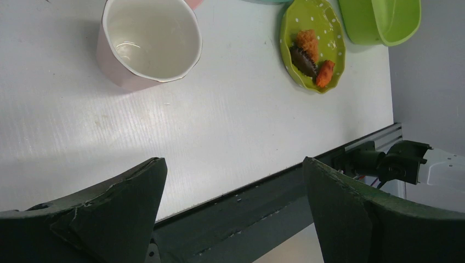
Can you see if the mug located at column 149, row 43 is left of the fingertips? Reply YES or NO.

YES

If you want to line up with the green dotted plate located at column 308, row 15, is it a left or a right move?

right

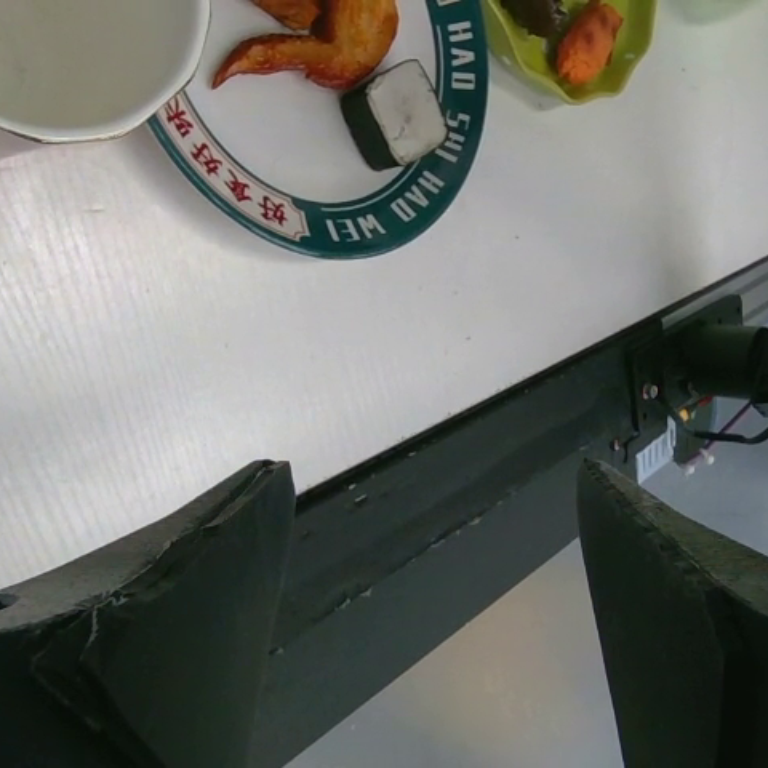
Can you see if the plate located at column 253, row 135 is left of the fingertips? Reply YES or NO.

YES

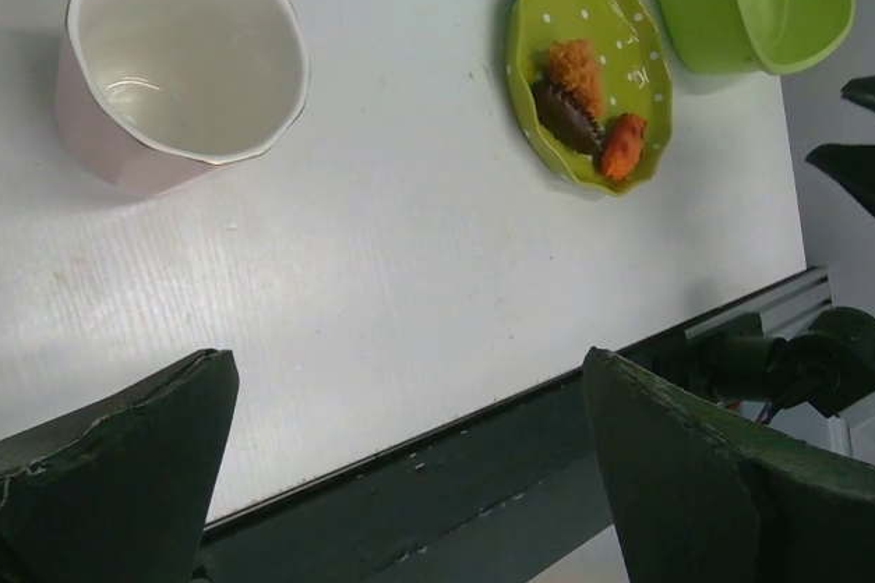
Can you see if the green dotted plate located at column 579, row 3 is left of the fingertips? Reply YES or NO.

NO

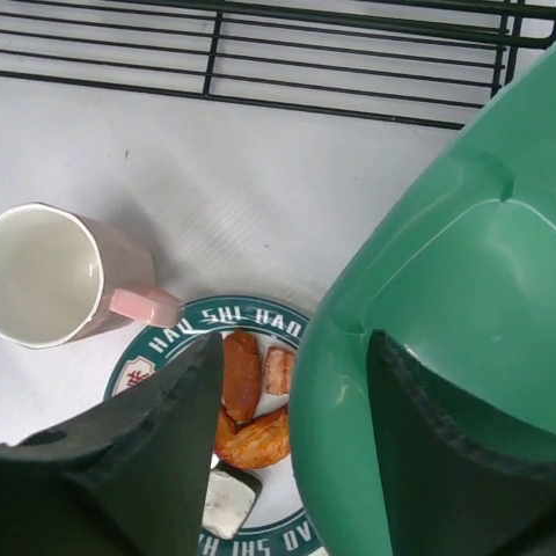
Can you see if the mug is left of the fingertips? Reply YES or NO.

YES

